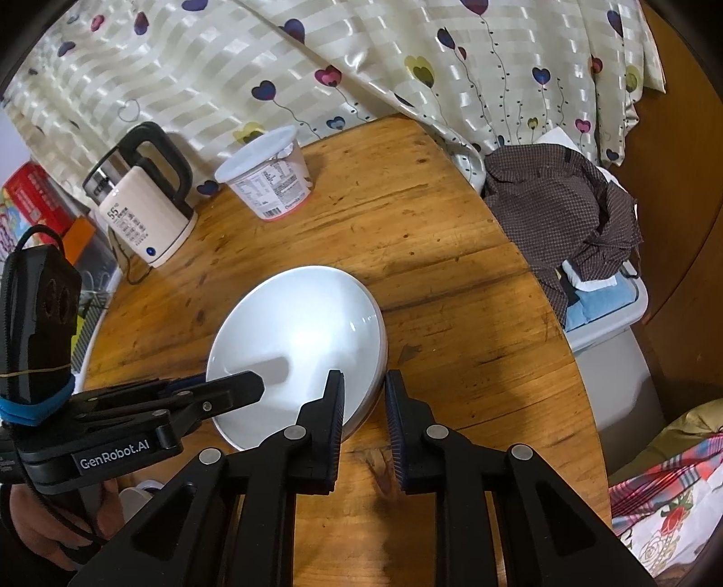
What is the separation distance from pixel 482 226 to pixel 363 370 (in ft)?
0.529

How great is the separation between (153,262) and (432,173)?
19.57 inches

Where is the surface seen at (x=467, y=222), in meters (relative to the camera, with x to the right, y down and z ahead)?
(0.093, -0.074, 0.224)

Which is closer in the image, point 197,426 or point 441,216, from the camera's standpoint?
point 197,426

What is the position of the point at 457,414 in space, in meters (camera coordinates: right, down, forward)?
(0.057, 0.064, 0.148)

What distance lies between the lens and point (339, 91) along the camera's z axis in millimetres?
415

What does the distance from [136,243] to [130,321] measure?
0.141 m

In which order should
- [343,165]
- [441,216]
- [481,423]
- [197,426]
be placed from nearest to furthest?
[197,426] → [481,423] → [441,216] → [343,165]

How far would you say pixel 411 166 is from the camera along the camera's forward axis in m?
0.300

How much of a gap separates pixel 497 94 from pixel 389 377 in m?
0.658

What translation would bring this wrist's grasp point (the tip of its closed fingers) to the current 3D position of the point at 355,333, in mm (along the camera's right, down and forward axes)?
(-4, -21, 29)

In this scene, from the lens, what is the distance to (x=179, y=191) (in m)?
0.386

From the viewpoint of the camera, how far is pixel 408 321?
0.634 feet

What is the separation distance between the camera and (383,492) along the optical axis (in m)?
0.137

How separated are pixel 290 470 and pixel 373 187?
0.297 meters

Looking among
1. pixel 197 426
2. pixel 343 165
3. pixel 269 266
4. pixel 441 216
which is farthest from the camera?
pixel 343 165

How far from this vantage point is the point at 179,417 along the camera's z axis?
0.095m

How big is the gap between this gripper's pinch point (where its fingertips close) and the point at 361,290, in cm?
4.6

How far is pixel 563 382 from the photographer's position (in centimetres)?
13.1

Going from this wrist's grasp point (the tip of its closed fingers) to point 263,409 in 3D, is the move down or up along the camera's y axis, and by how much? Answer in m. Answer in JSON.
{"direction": "down", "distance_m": 0.028}

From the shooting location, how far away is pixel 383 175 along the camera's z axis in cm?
30.6

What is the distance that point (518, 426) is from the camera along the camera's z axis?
0.428ft

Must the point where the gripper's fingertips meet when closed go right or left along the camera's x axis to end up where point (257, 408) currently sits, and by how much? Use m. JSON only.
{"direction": "left", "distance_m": 0.066}

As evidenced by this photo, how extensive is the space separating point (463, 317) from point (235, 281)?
24.3 centimetres

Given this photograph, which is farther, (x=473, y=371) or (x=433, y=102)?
(x=433, y=102)

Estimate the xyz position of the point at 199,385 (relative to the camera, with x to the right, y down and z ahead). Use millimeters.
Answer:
(-84, 41, 122)

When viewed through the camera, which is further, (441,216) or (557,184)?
(557,184)
